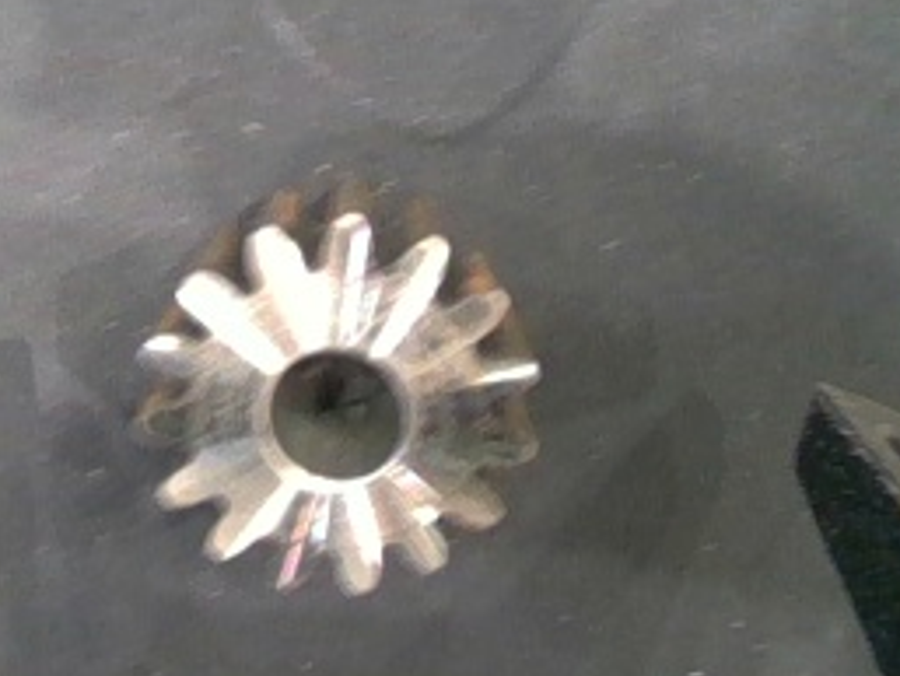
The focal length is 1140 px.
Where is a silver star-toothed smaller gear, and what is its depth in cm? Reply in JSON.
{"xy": [348, 373], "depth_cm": 12.1}
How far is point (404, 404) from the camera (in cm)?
11.9
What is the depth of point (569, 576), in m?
0.15
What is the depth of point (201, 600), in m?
0.16
